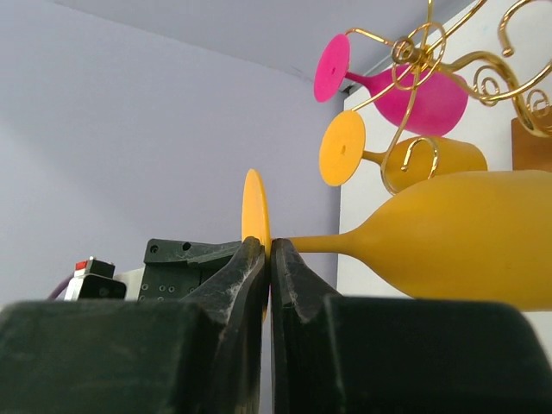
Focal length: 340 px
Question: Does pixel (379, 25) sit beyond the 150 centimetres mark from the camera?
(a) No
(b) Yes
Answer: a

